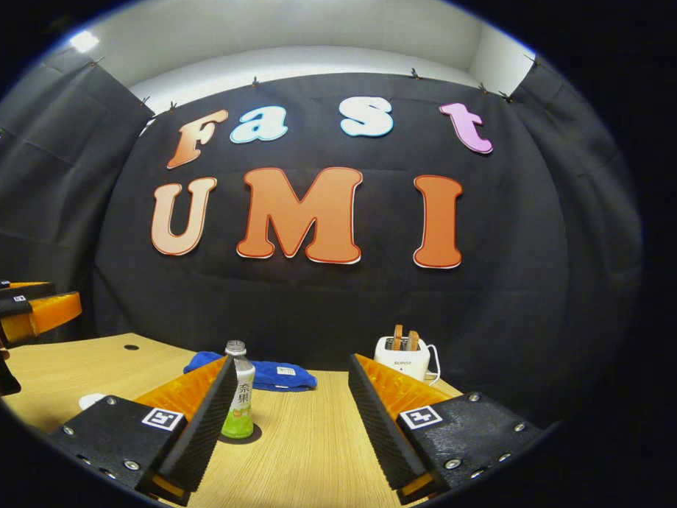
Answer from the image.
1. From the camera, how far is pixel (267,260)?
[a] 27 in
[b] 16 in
a
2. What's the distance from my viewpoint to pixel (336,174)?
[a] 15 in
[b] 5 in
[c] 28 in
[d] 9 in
c
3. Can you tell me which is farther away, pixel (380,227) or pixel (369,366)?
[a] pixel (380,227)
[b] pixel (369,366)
a
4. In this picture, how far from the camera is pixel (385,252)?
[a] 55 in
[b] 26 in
b
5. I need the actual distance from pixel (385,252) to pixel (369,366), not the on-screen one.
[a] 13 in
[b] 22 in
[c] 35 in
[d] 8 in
b
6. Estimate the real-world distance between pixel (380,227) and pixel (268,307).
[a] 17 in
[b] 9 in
a
